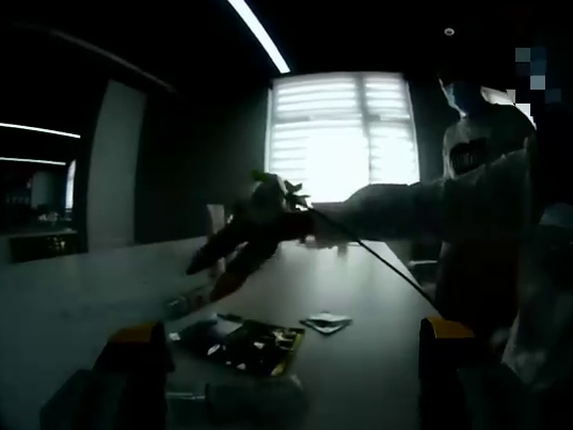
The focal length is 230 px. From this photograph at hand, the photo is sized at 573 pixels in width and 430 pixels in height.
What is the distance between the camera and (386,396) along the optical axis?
0.495 feet

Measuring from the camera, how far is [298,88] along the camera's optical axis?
8.699ft

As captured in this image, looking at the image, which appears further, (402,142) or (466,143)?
(402,142)

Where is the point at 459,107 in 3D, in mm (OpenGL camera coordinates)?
(524, 333, -481)

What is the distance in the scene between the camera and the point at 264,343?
0.860 ft

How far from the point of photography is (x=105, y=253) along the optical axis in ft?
2.280

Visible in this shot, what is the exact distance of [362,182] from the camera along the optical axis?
2.419 metres

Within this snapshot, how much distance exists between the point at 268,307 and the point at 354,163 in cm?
233.5

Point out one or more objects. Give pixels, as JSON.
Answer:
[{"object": "sleeve", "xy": [416, 208]}, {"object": "bright window", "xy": [341, 144]}]

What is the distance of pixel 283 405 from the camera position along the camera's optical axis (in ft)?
0.457

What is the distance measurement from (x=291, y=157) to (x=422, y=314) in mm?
2504

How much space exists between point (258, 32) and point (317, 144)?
1.452 meters

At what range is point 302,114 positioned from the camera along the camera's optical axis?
2.634 m

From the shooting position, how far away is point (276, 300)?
1.397ft

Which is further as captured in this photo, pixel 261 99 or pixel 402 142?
pixel 261 99

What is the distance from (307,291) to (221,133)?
2742 millimetres

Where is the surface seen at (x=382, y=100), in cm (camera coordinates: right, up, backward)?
(116.9, 140.3, -234.5)

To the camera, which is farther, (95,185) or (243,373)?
(95,185)
